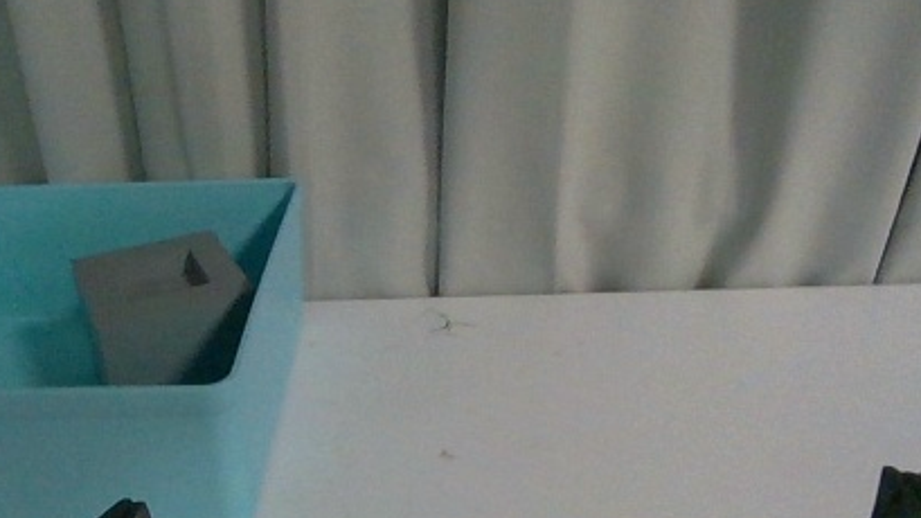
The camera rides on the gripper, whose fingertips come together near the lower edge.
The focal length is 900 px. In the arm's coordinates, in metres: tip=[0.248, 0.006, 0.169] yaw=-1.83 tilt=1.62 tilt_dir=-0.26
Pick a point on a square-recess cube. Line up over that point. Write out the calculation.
Square-recess cube: at (158, 307)
Spot straight below the gripper: below the image
Gap right in the image ≈ -0.148 m
Gap up in the image ≈ 0.354 m
Image right, in the arm's axes = (cos(yaw), sin(yaw)) = (cos(-1.83), sin(-1.83)) = (-0.256, -0.967)
Image up, in the arm's axes = (-sin(yaw), cos(yaw)) = (0.967, -0.256)
Move = gap right × image right + gap up × image up = -0.148 × (-0.256, -0.967) + 0.354 × (0.967, -0.256) = (0.380, 0.052) m
New position = tip + move = (0.248, 0.006) + (0.380, 0.052) = (0.628, 0.058) m
Length of the move = √(0.380² + 0.052²) = 0.384 m
Lined up before the move (within 0.02 m)? 0.384 ≥ 0.02, so no
